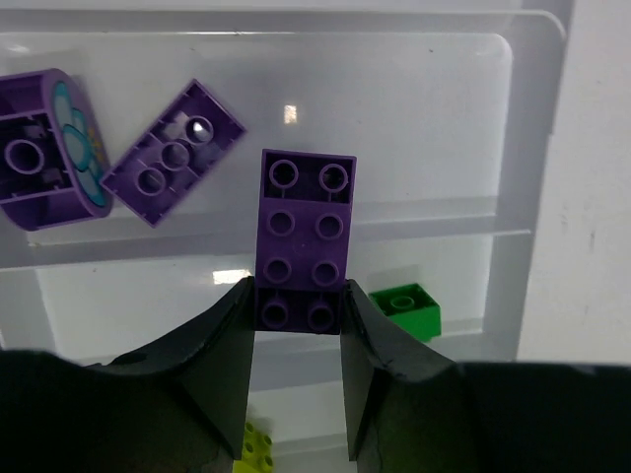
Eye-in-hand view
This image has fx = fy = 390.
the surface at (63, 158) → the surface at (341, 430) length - 23 centimeters
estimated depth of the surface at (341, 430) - 26 centimeters
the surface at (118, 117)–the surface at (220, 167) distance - 5 centimeters
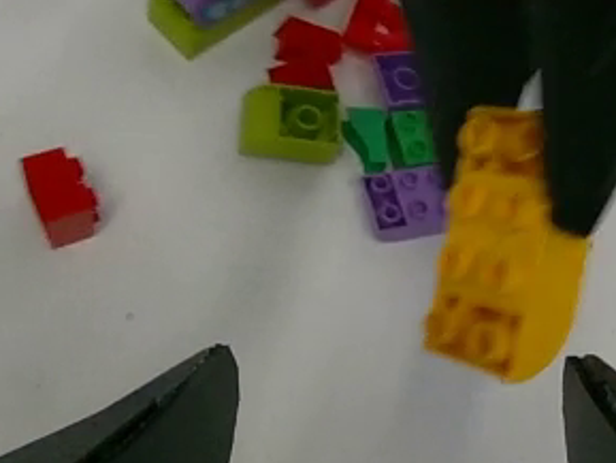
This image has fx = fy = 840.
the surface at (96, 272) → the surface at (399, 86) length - 18 centimeters
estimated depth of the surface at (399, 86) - 44 centimeters
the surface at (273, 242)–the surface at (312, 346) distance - 6 centimeters
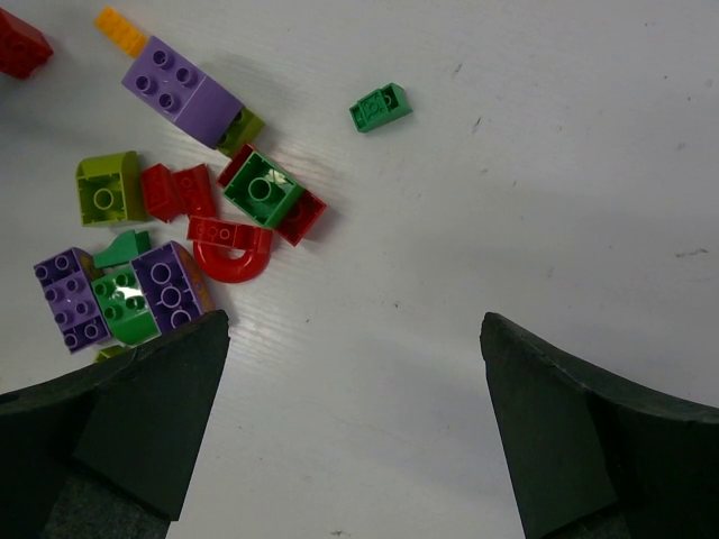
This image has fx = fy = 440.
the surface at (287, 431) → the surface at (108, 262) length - 16 centimeters
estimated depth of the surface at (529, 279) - 27 centimeters
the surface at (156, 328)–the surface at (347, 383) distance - 13 centimeters
